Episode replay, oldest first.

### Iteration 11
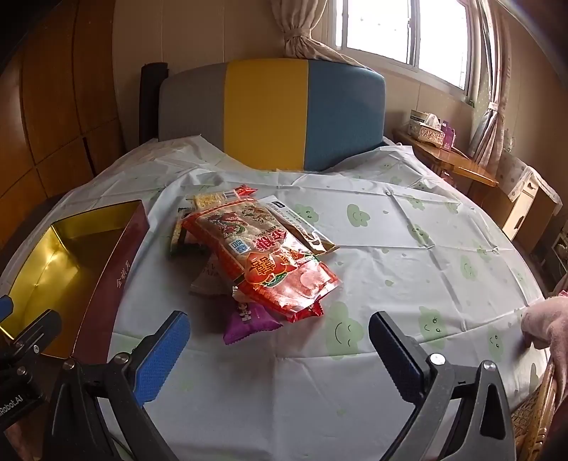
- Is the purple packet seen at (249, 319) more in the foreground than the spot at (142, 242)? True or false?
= True.

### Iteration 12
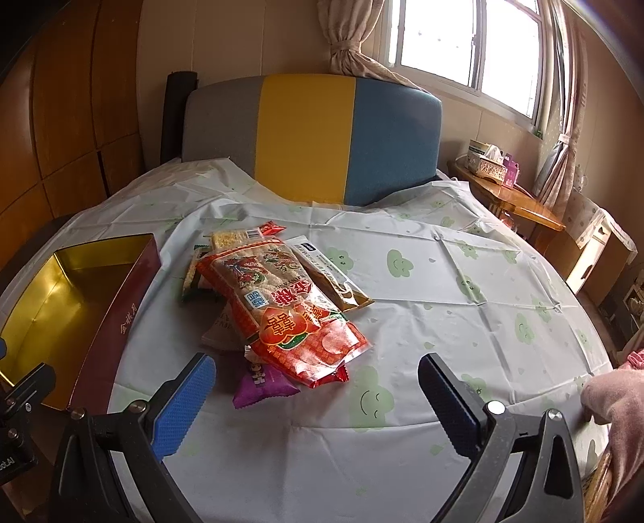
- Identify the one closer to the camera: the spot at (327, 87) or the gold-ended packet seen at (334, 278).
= gold-ended packet seen at (334, 278)
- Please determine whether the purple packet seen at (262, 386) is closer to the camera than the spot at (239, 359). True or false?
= True.
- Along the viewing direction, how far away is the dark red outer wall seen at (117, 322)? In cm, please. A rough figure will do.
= 20
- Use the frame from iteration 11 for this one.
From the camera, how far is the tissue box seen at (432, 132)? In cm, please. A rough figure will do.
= 82
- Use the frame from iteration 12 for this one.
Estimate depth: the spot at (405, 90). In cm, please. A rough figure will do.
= 72
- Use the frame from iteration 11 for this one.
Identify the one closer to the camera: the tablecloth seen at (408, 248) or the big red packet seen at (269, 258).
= big red packet
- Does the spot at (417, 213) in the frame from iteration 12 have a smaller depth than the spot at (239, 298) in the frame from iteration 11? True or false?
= False.
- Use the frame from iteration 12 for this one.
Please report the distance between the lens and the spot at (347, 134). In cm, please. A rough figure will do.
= 83
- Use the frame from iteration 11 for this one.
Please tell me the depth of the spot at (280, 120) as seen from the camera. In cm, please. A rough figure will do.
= 84
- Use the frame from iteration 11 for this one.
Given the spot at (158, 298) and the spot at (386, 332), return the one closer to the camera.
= spot at (386, 332)
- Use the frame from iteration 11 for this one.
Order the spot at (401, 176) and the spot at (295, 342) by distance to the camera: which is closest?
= spot at (295, 342)
